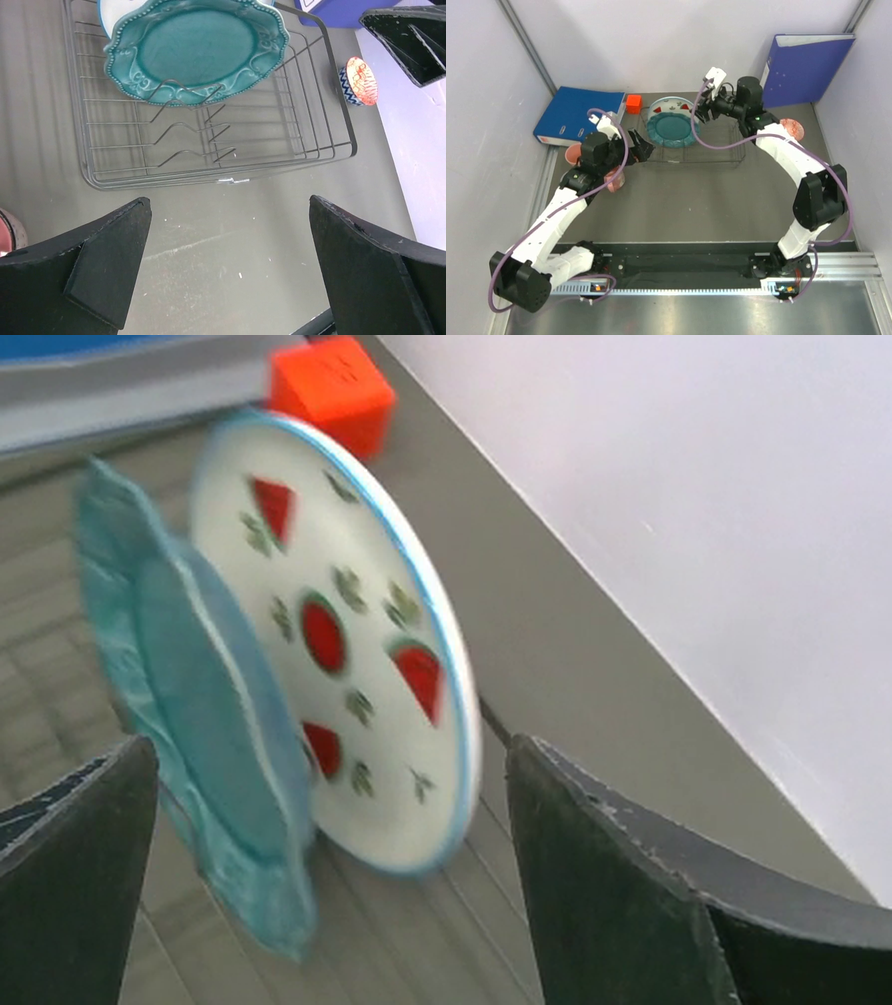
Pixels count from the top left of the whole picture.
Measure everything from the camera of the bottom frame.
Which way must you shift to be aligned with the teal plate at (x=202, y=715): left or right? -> left
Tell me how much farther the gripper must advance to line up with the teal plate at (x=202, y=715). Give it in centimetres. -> 10.8
